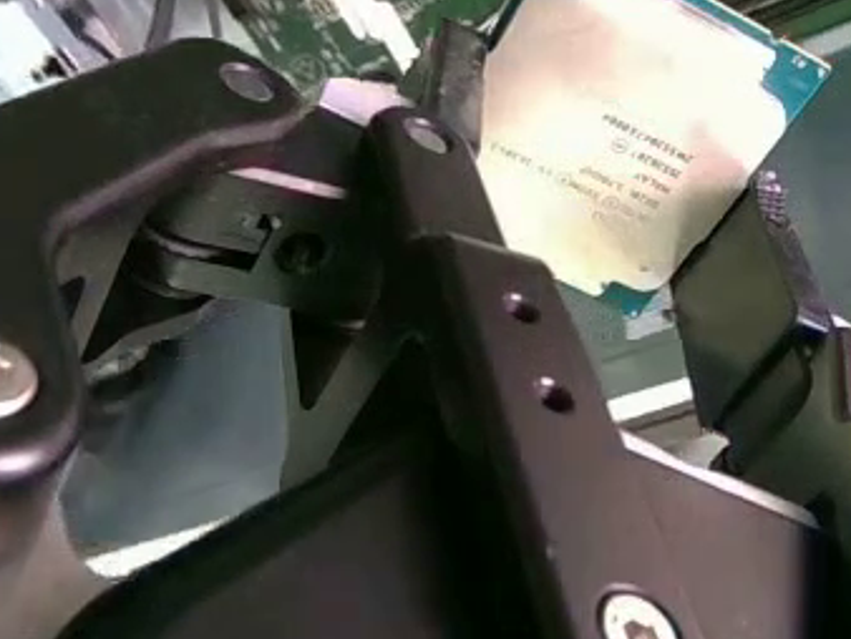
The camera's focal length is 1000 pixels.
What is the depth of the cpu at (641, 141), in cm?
15.0
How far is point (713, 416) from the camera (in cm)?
13.5
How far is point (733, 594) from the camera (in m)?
0.08
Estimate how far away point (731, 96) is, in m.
0.14
